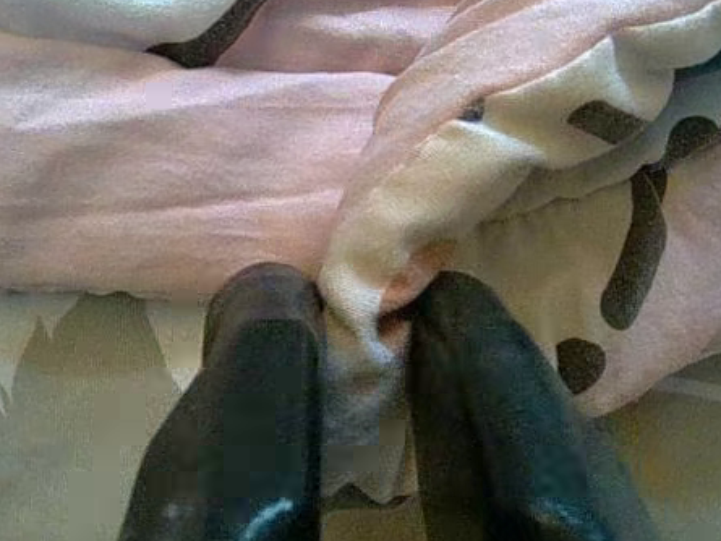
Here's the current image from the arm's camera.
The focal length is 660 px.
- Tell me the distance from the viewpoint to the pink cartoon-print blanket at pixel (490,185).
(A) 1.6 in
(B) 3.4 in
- (B)
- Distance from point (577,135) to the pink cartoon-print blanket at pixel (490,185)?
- 0.6 in
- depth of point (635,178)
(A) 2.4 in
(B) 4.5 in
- (B)
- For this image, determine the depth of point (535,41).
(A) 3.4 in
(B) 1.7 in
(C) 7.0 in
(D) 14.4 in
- (A)
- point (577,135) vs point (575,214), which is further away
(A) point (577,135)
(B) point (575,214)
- (B)
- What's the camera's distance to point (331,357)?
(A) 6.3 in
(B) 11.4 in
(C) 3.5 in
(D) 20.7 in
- (C)
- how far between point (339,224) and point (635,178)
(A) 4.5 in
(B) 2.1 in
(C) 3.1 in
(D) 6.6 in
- (B)
